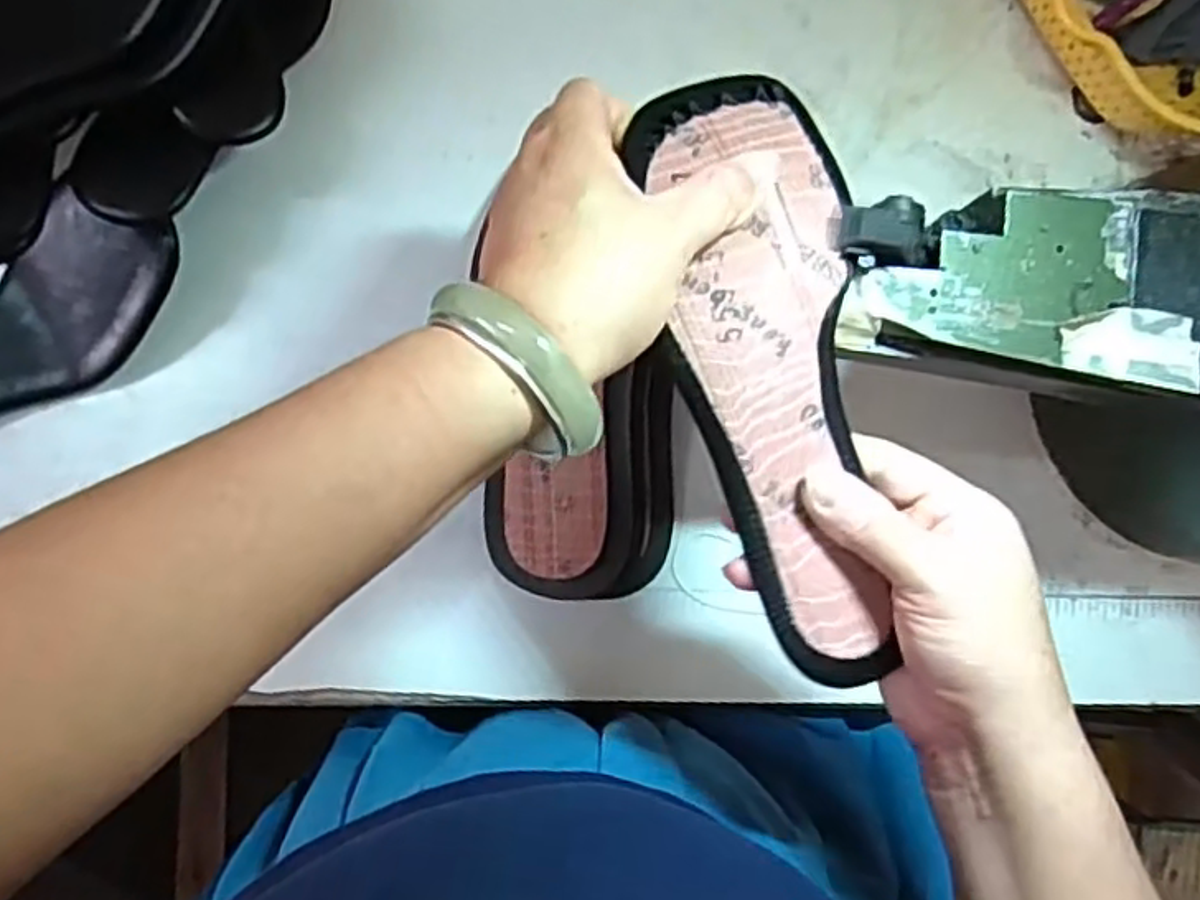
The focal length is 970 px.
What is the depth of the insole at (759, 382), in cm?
35.6
